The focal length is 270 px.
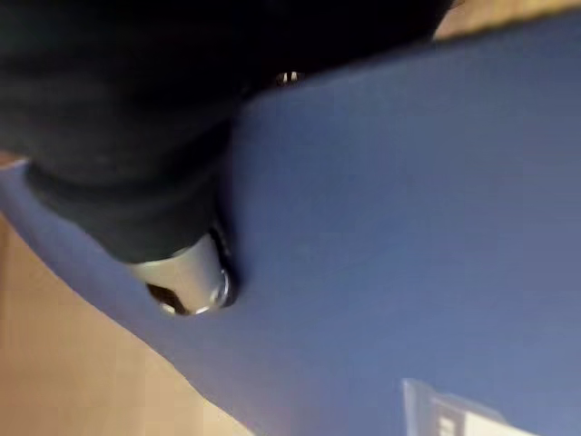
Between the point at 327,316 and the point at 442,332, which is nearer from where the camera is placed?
the point at 442,332

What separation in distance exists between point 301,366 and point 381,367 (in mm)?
41

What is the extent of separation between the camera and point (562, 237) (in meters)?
0.053

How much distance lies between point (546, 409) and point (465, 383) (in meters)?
0.019

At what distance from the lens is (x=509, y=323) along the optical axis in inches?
2.64

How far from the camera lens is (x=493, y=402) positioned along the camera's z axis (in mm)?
81

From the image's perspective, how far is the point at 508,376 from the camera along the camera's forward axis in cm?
7.5

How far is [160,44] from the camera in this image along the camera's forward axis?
48 millimetres

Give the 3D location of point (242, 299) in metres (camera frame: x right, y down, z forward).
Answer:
(-0.018, 0.032, 0.123)

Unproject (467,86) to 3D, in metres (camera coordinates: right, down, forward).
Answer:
(0.033, -0.026, 0.049)

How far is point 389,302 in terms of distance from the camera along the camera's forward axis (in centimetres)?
8.2

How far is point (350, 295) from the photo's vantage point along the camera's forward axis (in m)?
0.089

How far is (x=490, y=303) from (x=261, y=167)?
68mm

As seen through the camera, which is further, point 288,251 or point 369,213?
point 288,251

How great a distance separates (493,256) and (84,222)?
0.099 metres

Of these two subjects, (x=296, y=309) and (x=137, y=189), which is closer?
(x=137, y=189)

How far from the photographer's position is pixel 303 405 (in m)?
0.149
